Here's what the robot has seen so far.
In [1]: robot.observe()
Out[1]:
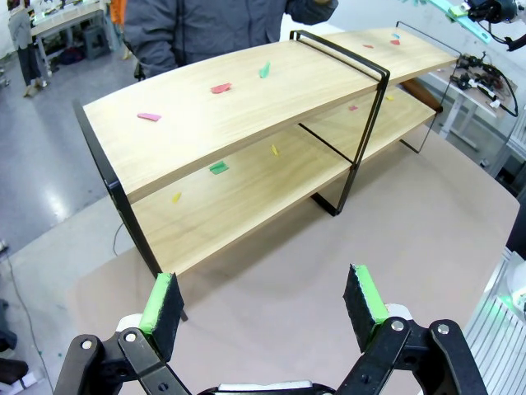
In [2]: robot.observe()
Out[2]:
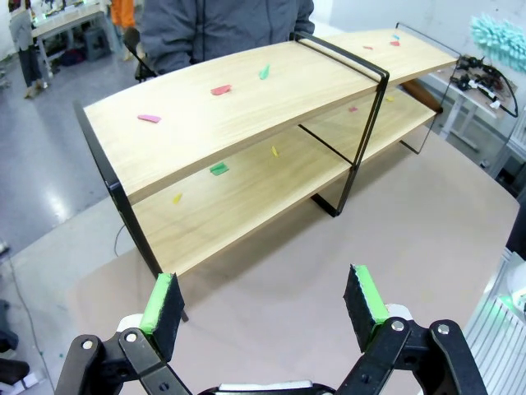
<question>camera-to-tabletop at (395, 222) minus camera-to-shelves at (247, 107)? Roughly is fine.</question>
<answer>It's 33cm farther away.</answer>
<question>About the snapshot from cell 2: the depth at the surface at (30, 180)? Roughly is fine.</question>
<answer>It's about 177cm away.</answer>
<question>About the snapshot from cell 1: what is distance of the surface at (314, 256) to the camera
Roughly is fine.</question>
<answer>The surface at (314, 256) sits about 60cm away.</answer>
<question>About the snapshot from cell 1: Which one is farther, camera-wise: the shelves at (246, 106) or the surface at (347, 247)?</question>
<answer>The surface at (347, 247), by depth.</answer>
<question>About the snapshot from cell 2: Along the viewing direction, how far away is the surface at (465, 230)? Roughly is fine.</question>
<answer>67cm or so.</answer>
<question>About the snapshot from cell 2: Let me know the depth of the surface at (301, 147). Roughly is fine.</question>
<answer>58cm or so.</answer>
